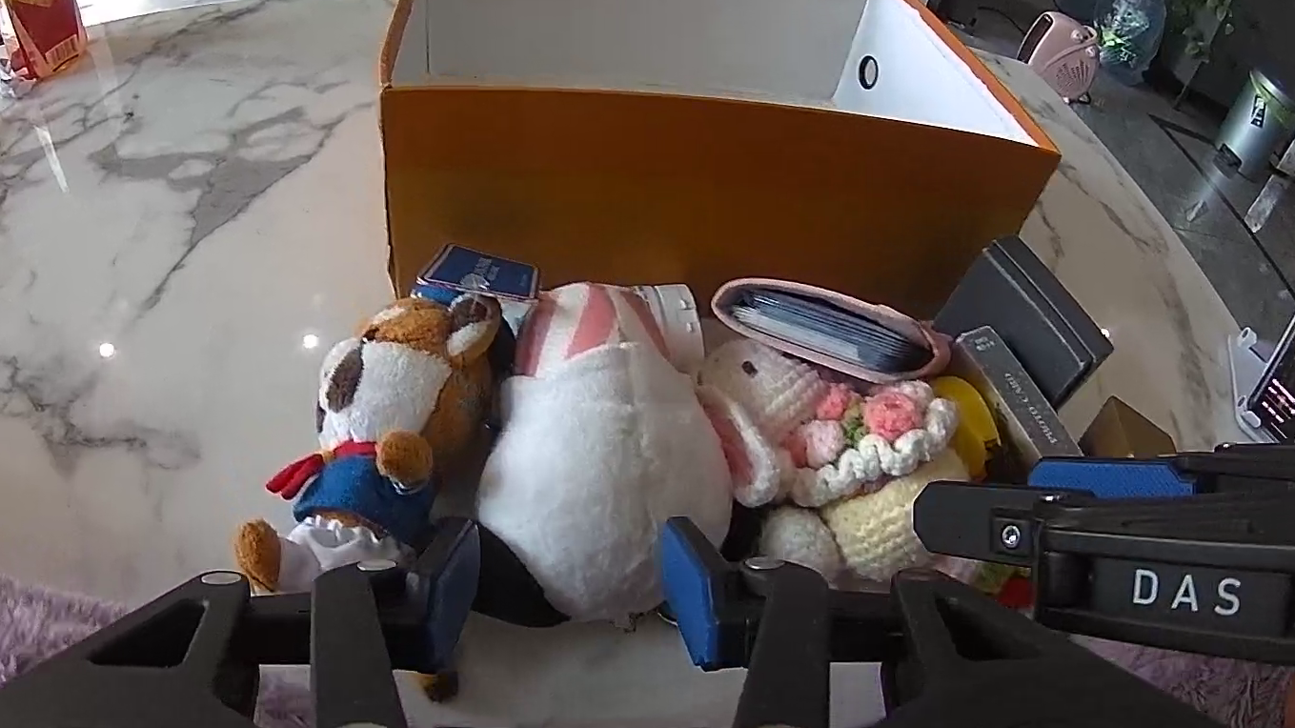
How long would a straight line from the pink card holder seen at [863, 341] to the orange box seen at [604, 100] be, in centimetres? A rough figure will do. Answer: Straight line: 12 cm.
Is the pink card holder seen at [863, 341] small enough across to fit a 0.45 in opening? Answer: no
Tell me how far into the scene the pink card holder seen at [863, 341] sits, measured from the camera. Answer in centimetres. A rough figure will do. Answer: It's about 23 cm away.
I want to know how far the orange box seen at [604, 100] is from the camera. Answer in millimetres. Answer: It's roughly 233 mm from the lens.
